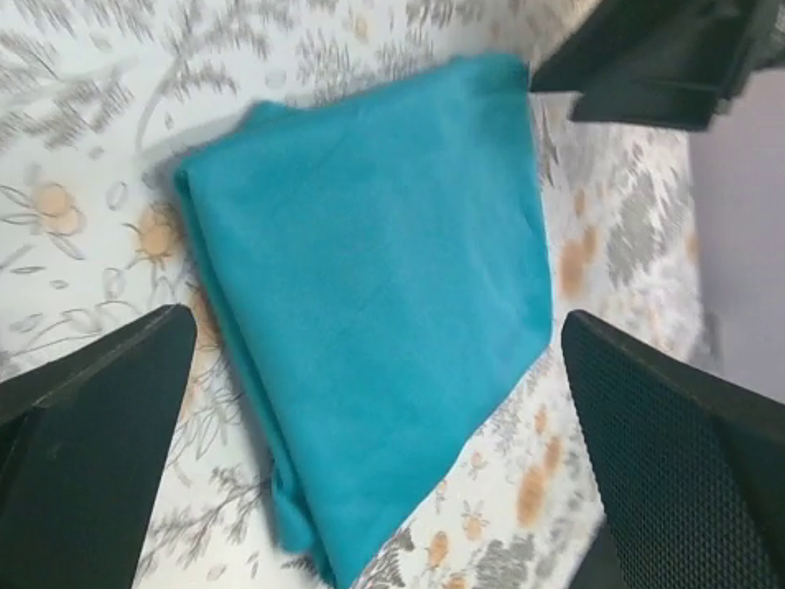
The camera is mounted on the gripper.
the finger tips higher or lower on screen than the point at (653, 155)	lower
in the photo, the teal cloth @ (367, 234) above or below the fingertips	above
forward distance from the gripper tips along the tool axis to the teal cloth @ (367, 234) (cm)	10.3
